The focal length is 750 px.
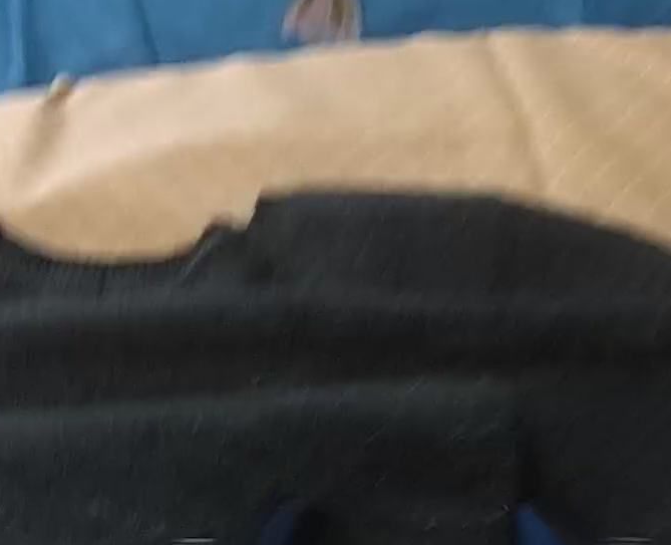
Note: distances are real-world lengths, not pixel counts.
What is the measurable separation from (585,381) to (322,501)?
7.6 centimetres

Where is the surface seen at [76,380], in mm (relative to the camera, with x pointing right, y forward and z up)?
(-75, 206, -30)

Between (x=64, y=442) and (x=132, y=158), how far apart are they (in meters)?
0.17

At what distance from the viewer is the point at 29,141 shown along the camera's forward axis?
335mm

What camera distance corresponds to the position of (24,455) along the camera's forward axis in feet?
0.51

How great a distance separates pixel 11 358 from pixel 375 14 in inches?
23.98

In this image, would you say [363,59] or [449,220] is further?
[363,59]

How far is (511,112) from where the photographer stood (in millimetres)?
286

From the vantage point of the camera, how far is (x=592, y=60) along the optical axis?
0.31m

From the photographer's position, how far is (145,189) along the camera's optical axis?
28.3cm

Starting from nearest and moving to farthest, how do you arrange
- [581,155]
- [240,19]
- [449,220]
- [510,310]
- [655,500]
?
1. [655,500]
2. [510,310]
3. [449,220]
4. [581,155]
5. [240,19]

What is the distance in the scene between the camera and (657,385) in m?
0.17

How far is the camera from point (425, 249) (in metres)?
0.22

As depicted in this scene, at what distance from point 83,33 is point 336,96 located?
559mm

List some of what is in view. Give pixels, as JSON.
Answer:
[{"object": "dark green knitted garment", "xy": [210, 401]}]

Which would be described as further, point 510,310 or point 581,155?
point 581,155

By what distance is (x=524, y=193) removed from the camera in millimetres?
252

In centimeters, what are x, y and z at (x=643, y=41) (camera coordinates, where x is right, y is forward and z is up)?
(13.9, 31.5, 11.0)
